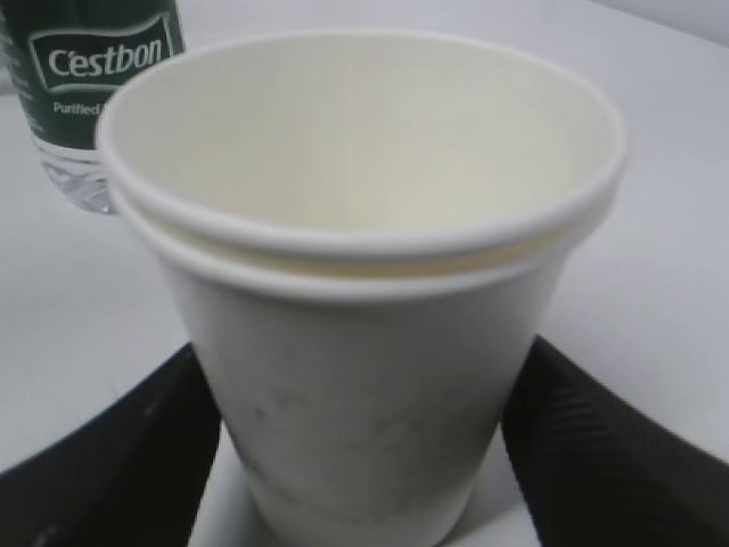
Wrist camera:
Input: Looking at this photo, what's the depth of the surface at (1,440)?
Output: Looks like 14.4 centimeters.
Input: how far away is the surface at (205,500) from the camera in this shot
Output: 13.3 centimeters from the camera.
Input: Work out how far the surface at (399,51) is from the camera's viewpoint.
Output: Estimated at 11.5 centimeters.
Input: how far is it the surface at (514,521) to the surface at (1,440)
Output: Approximately 12.9 centimeters.
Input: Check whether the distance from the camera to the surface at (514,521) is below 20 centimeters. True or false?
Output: True.
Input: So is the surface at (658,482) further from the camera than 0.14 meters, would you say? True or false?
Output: False.
